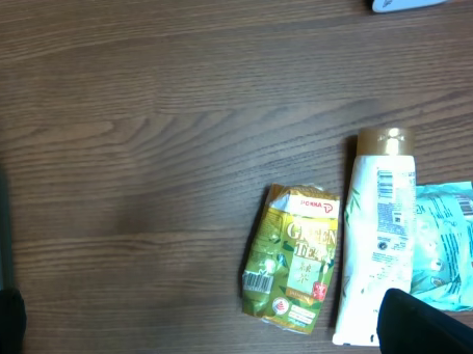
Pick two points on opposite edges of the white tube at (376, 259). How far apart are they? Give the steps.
Actual span ≈ 20.5 cm
Edge pixels: (368, 345), (389, 129)
Span in the image = √((389 − 368)² + (345 − 129)²) = 217 px
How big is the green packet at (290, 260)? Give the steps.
Actual span ≈ 12.8 cm
Edge pixels: (272, 323), (313, 187)
Span in the image = √((313 − 272)² + (323 − 187)²) = 142 px
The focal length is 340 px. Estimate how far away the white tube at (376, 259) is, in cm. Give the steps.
Depth = focal length × actual span ÷ span in the image = 340 × 20.5 ÷ 217 = 32.1 cm
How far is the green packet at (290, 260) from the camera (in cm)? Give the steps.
Depth = focal length × actual span ÷ span in the image = 340 × 12.8 ÷ 142 = 30.6 cm
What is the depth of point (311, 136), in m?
0.353
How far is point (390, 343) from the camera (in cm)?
8.2
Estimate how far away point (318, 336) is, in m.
0.342
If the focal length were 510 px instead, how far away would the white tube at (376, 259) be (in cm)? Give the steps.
Depth = focal length × actual span ÷ span in the image = 510 × 20.5 ÷ 217 = 48.2 cm
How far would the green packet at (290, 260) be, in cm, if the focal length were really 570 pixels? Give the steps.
Depth = focal length × actual span ÷ span in the image = 570 × 12.8 ÷ 142 = 51.4 cm
